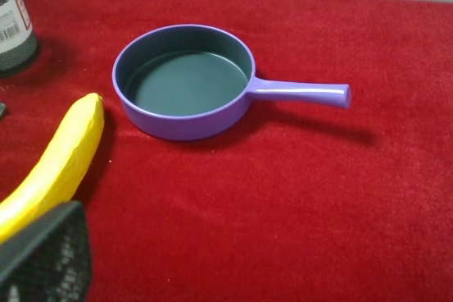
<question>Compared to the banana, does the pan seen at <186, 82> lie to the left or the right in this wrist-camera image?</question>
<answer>right</answer>
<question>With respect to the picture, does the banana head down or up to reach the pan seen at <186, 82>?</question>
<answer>up</answer>
